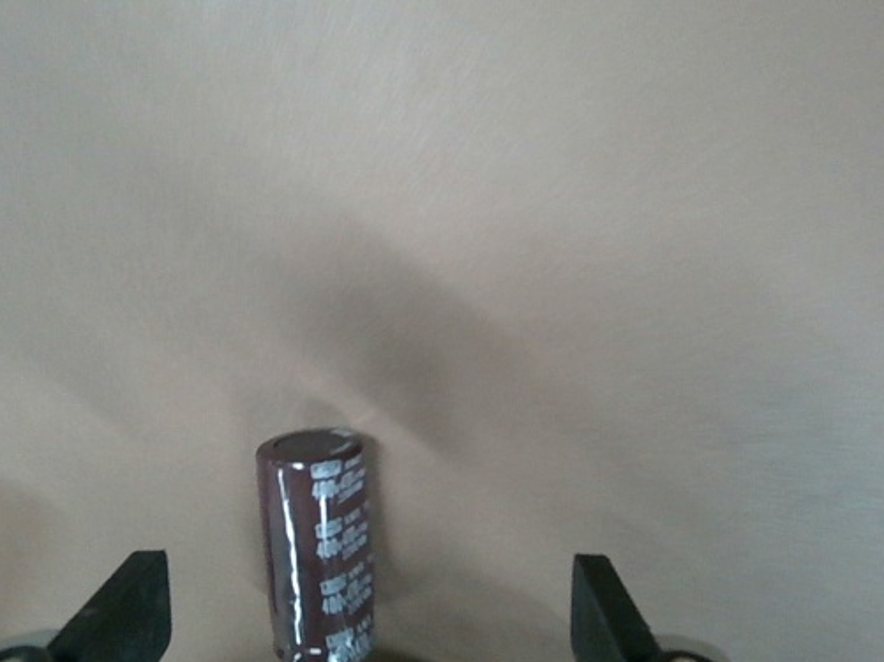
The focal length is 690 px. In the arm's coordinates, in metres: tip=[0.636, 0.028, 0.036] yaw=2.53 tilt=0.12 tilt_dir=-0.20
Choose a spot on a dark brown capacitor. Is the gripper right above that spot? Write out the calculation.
Dark brown capacitor: pixel (316, 546)
Where the gripper would land: (394, 520)
Gap right in the picture ≈ -0.017 m
Gap up in the picture ≈ 0.004 m
Picture right, in the arm's axes = (cos(yaw), sin(yaw)) = (cos(2.53), sin(2.53)) = (-0.819, 0.574)
Picture up, in the arm's axes = (-sin(yaw), cos(yaw)) = (-0.574, -0.819)
Move = gap right · picture right + gap up · picture up = -0.017 · (-0.819, 0.574) + 0.004 · (-0.574, -0.819) = (0.012, -0.013) m
Goal = tip + move = (0.636, 0.028) + (0.012, -0.013) = (0.648, 0.015) m
Length of the move = √(0.012² + (-0.013)²) = 0.018 m
Lined up (within 0.02 m)? 0.018 < 0.02, so yes
